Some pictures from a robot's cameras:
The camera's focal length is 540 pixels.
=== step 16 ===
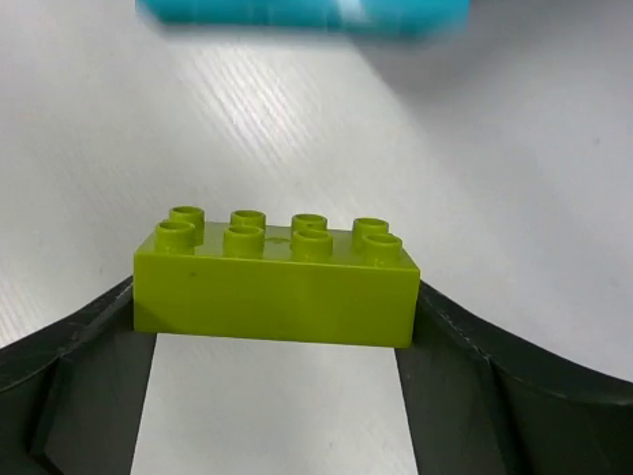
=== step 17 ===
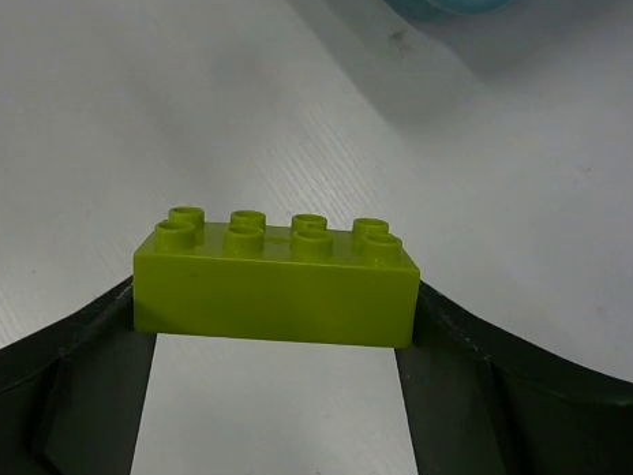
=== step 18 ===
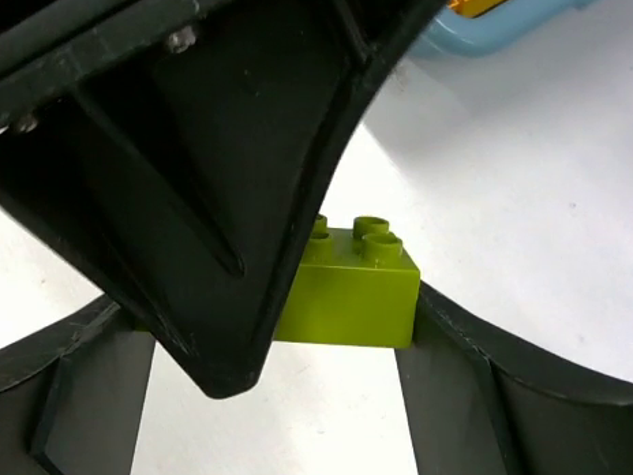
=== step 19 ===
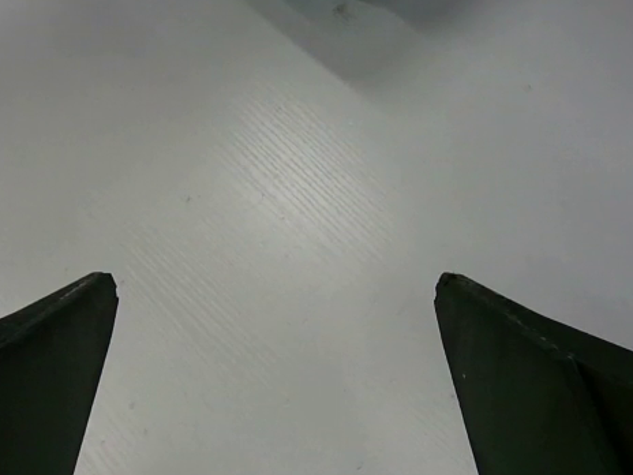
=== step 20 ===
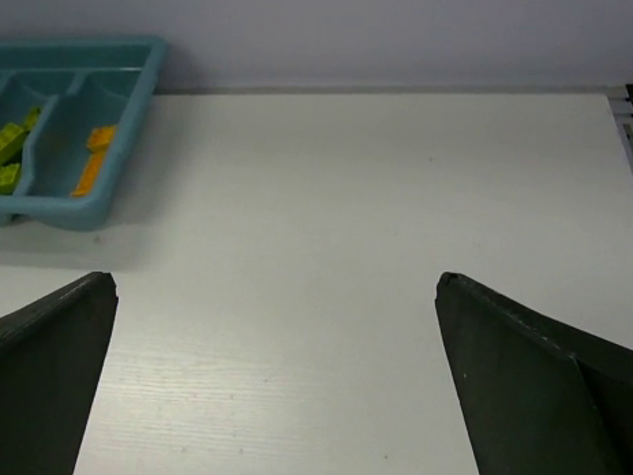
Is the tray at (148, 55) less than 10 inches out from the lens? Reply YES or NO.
NO.
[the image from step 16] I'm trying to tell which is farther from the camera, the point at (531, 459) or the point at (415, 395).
The point at (415, 395).
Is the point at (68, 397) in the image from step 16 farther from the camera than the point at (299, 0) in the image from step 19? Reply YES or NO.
NO.
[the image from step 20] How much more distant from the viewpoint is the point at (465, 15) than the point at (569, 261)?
Roughly 3.7 inches.
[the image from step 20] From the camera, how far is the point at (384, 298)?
Roughly 22.1 inches.
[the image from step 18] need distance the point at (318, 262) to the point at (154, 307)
Roughly 1.4 inches.
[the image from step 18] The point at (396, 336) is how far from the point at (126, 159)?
Roughly 2.3 inches.
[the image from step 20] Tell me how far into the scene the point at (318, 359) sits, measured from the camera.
Roughly 20.8 inches.
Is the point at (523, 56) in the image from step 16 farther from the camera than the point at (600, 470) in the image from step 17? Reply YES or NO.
YES.
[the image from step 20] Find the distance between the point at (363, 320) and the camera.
Roughly 21.7 inches.
